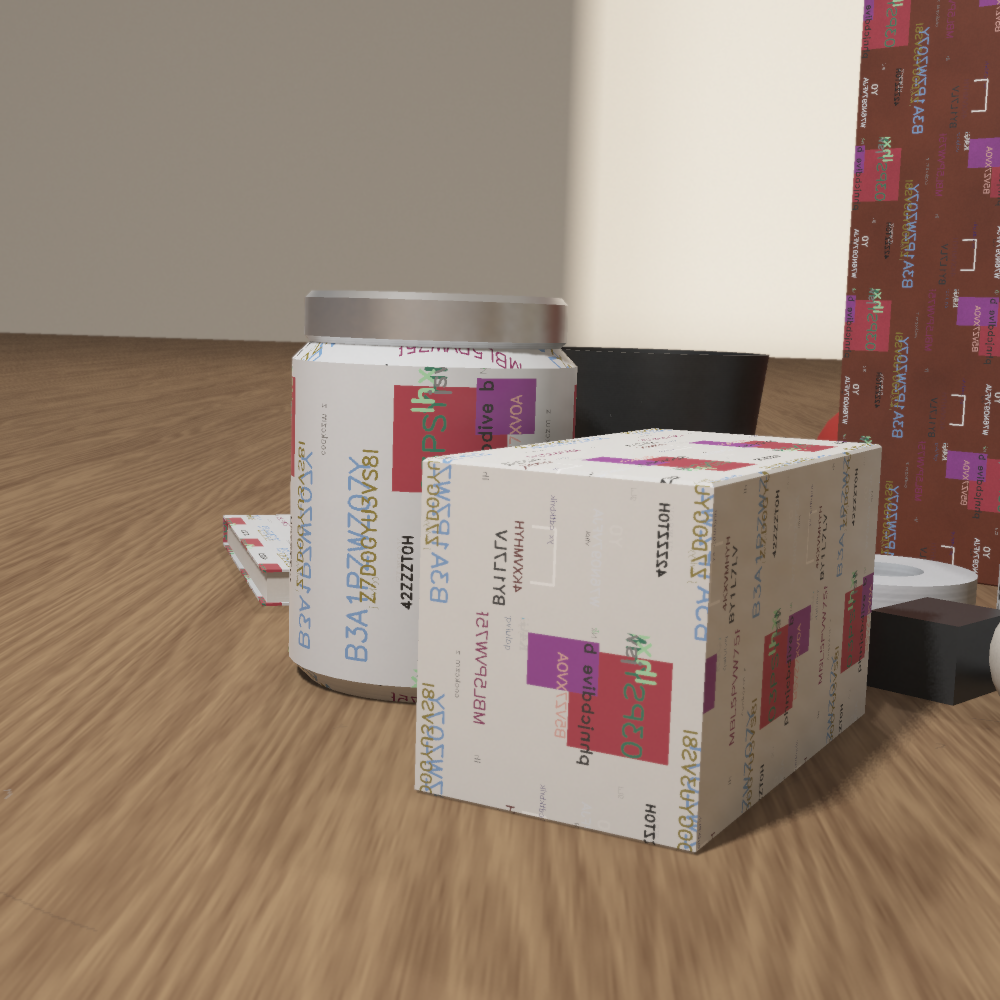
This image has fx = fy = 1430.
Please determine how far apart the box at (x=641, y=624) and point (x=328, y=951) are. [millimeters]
93

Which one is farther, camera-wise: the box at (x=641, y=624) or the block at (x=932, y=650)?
block

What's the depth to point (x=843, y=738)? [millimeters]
384

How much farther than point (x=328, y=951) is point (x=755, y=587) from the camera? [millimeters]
67

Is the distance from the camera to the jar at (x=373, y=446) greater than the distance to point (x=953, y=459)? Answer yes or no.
No.

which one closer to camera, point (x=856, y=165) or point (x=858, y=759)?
point (x=858, y=759)

